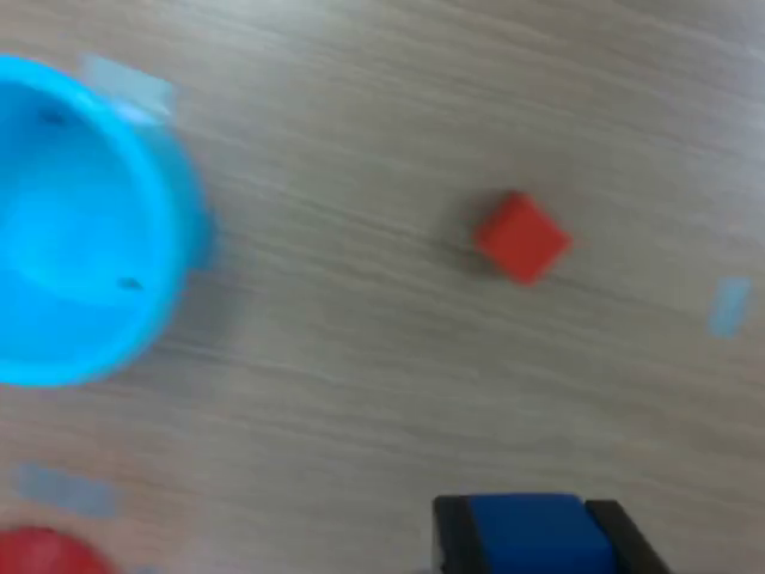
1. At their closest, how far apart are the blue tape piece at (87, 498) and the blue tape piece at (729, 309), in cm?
approx. 26.6cm
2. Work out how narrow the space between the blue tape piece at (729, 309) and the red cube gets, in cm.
approx. 7.4cm
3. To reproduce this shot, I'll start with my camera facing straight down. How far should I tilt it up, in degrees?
approx. 14°
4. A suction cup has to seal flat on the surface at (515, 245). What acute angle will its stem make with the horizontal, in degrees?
approx. 86°
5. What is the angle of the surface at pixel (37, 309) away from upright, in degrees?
approx. 4°
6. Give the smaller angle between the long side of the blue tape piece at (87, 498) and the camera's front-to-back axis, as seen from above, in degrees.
approx. 72°
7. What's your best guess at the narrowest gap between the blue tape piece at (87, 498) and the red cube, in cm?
approx. 19.4cm
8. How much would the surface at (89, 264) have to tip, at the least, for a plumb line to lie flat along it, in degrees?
approx. 80°
